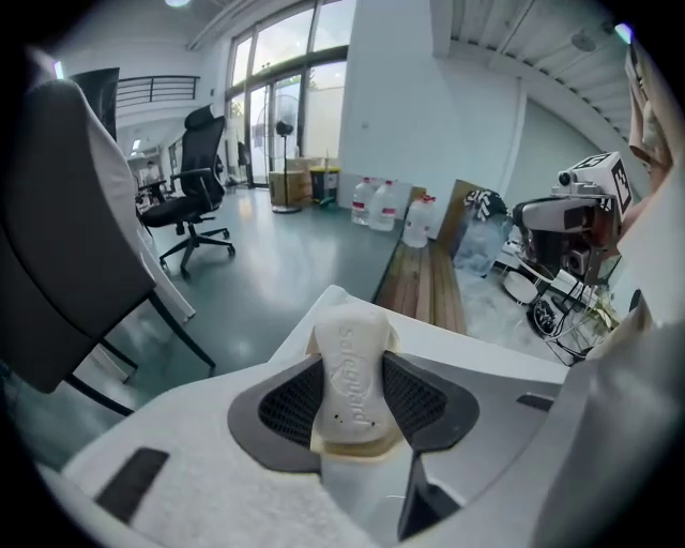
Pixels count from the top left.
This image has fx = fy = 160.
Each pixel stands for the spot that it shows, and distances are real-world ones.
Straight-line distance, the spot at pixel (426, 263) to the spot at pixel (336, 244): 0.84 m.
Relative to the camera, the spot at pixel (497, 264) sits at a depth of 1.84 m.
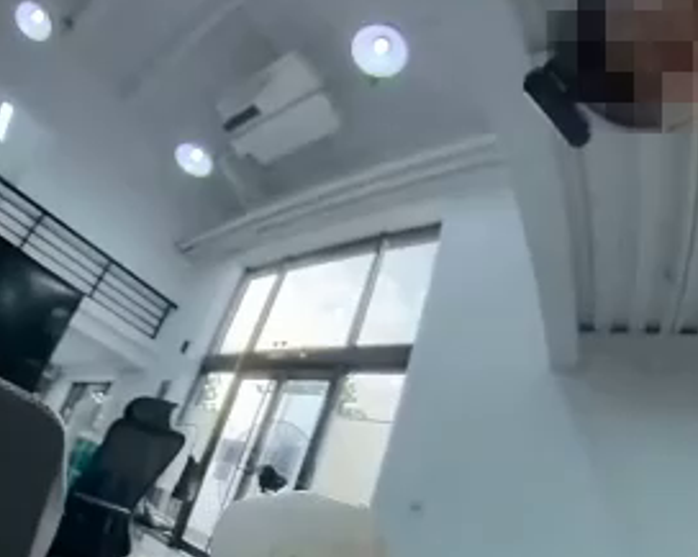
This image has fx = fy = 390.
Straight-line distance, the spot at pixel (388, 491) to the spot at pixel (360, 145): 4.19 m.
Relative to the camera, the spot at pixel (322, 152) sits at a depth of 5.40 m.
